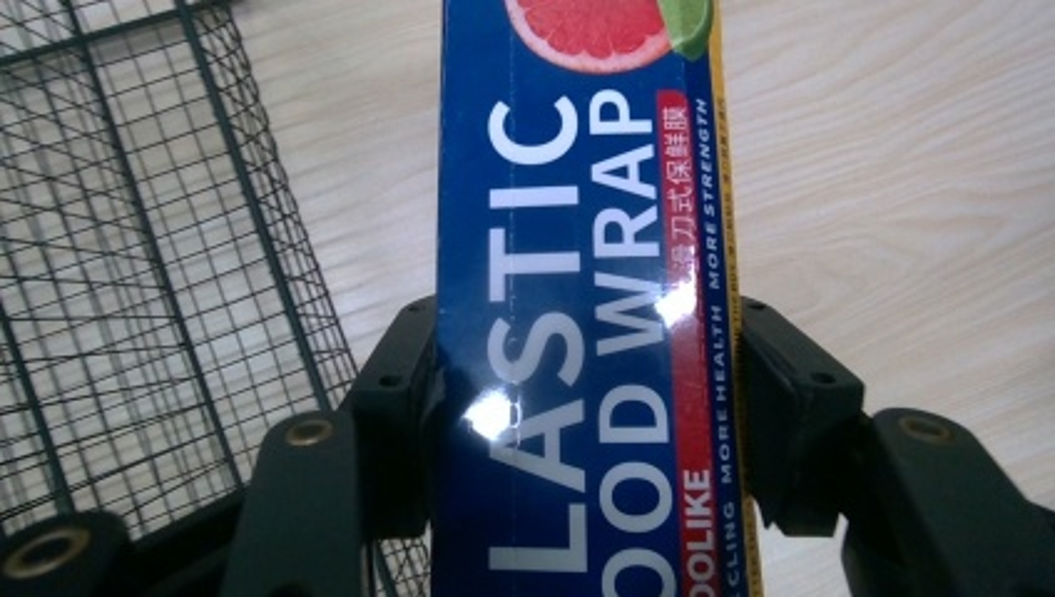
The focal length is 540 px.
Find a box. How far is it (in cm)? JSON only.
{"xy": [590, 503], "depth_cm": 7.7}
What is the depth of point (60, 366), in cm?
26.1
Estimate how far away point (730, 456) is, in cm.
7.8
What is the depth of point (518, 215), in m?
0.084
